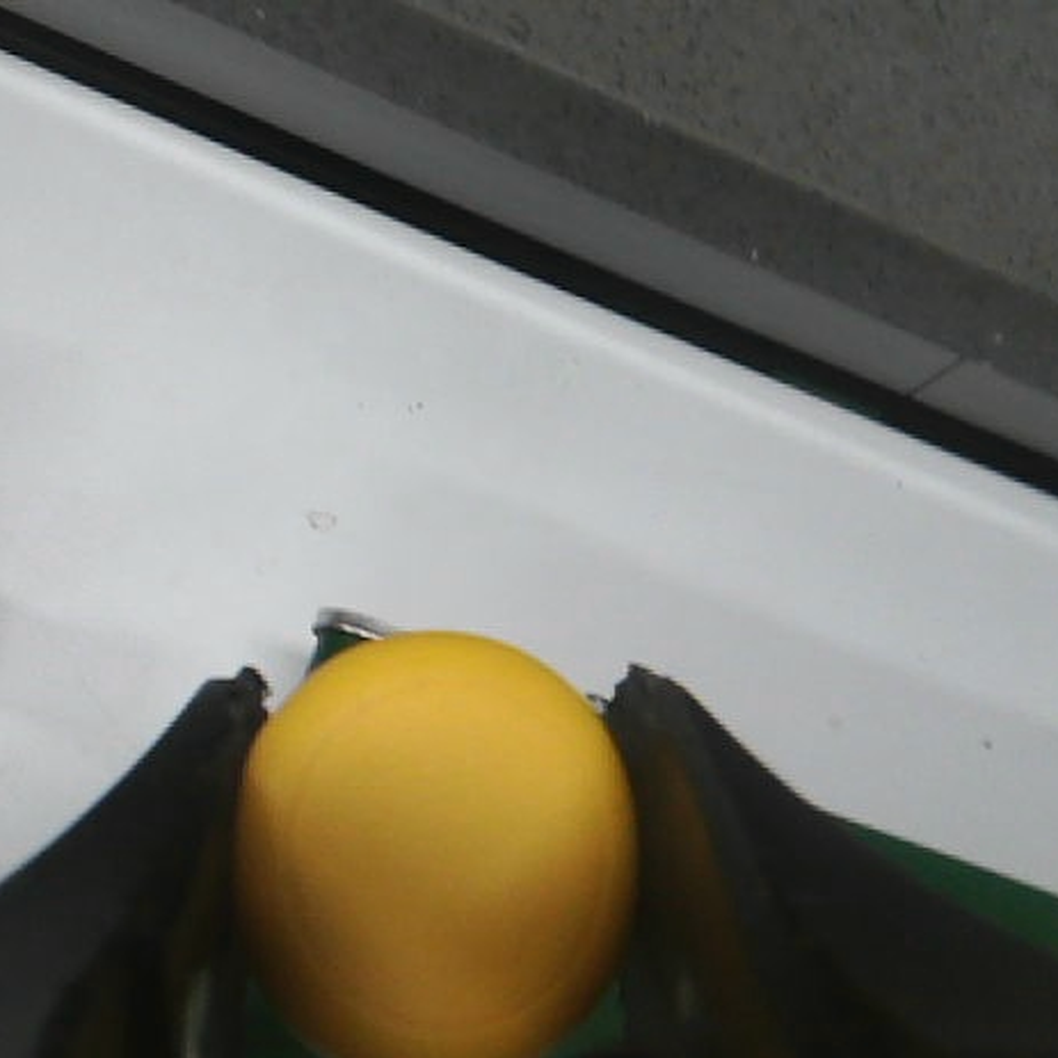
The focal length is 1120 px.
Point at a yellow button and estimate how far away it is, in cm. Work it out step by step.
Location: (437, 846)
Endpoints: (236, 859), (634, 859)
Size in pixels = 634 - 236 = 398 px
True size ~ 3.6 cm
Distance = focal length * true size / size in pixels = 1120 * 3.6 / 398 = 10.1 cm
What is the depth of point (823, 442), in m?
0.404
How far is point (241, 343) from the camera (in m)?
0.367
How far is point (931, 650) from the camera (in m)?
0.383
